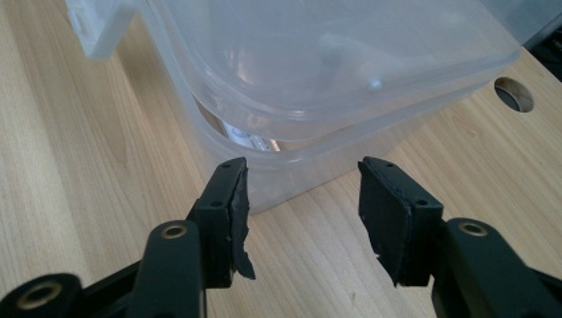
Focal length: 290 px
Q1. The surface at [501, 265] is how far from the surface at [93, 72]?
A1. Roughly 27.6 centimeters.

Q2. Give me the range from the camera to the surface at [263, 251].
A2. Roughly 19.8 centimeters.

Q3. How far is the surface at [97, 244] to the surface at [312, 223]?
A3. Roughly 14.2 centimeters.

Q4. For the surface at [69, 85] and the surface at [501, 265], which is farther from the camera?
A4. The surface at [69, 85].

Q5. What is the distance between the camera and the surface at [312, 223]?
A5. Roughly 21.2 centimeters.

